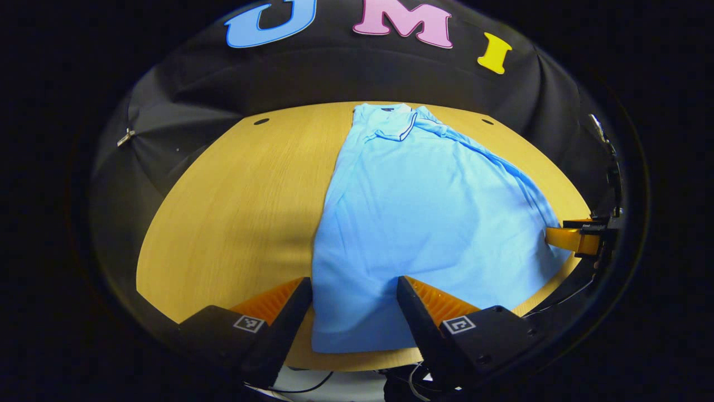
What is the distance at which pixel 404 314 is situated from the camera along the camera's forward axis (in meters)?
0.110

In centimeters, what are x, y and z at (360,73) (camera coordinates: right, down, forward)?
(-0.2, -48.5, 43.5)

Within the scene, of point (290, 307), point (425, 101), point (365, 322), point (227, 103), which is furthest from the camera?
point (425, 101)

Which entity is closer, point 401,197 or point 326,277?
point 326,277

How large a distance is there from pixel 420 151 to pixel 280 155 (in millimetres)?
246

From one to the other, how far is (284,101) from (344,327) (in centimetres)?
70.1

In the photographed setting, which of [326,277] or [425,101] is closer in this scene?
[326,277]

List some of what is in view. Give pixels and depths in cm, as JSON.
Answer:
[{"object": "wooden desk", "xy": [234, 212], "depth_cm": 19.9}, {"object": "light blue polo shirt", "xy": [424, 224], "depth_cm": 18.4}]

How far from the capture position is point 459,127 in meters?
0.411

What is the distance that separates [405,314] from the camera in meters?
0.109

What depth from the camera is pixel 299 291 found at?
11.4 cm

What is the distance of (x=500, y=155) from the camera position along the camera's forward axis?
1.046ft

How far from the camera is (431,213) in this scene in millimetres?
192

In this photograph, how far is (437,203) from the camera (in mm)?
202

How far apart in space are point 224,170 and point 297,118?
0.270m

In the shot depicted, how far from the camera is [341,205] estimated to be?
0.204m

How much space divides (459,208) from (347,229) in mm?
136

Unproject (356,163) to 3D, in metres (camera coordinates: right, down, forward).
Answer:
(-0.006, -0.069, 0.260)
